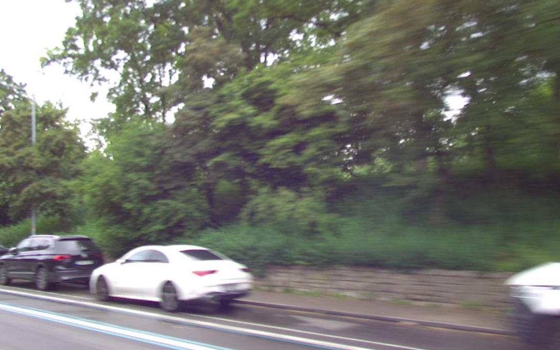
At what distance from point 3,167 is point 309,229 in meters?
15.3

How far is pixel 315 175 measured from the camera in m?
19.1

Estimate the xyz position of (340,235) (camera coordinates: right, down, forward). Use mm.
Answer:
(1712, 1671, 14371)

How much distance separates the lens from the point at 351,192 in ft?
59.7

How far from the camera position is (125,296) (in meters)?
11.8

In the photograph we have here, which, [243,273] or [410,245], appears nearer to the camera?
[243,273]

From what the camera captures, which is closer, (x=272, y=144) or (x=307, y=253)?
(x=307, y=253)

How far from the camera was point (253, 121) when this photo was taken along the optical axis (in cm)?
1728

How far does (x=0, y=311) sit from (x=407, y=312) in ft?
27.7

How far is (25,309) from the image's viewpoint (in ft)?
34.8

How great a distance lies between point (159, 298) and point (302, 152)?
23.6ft

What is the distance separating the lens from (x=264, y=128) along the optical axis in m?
18.2

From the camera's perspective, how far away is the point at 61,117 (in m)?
24.7

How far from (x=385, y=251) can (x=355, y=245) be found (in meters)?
0.86

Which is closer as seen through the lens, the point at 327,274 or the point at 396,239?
the point at 396,239

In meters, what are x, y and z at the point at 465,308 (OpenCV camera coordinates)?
(3.98, 2.77, 10.82)

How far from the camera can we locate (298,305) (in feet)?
36.8

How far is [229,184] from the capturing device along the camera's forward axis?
75.5ft

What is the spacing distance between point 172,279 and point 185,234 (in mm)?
7310

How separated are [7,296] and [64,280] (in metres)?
1.66

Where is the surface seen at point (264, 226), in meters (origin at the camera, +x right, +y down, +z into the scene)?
(-0.53, 1.73, 17.41)

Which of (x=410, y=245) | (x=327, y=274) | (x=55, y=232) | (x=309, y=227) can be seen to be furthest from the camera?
(x=55, y=232)

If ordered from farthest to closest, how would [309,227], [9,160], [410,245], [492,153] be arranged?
[9,160]
[492,153]
[309,227]
[410,245]
